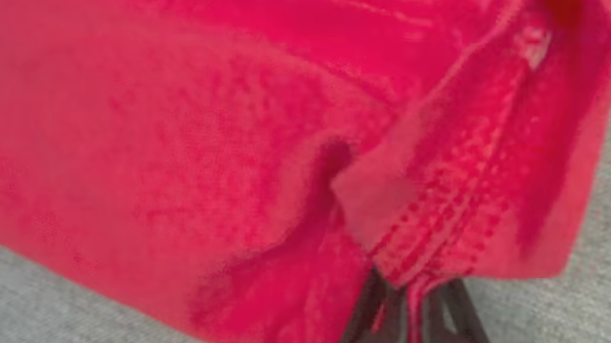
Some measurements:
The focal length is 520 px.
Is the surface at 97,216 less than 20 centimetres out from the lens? yes
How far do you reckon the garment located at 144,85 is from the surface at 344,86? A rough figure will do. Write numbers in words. four centimetres
